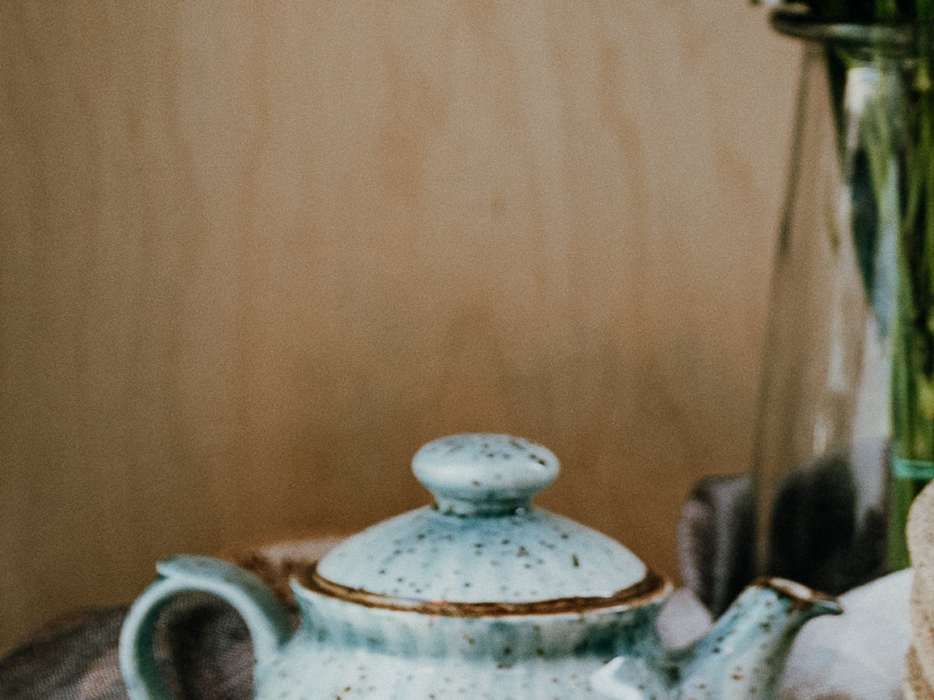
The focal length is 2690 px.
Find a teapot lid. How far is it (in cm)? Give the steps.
Position in the image: (483, 541)
Edges: (338, 541), (642, 561)
Apparent size = √((642 − 338)² + (561 − 541)²) = 305 px
Actual size ≈ 8.1 cm
Depth = focal length × actual size ÷ apparent size = 2690 × 8.1 ÷ 305 = 71.4 cm
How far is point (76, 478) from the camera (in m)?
1.010
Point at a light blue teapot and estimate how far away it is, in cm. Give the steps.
Position in the image: (479, 684)
Edges: (126, 673), (775, 694)
Apparent size = √((775 − 126)² + (694 − 673)²) = 649 px
Actual size ≈ 16.8 cm
Depth = focal length × actual size ÷ apparent size = 2690 × 16.8 ÷ 649 = 69.6 cm
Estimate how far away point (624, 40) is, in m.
1.021
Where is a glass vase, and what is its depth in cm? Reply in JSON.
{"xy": [894, 288], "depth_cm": 83.9}
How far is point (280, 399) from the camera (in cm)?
102.7
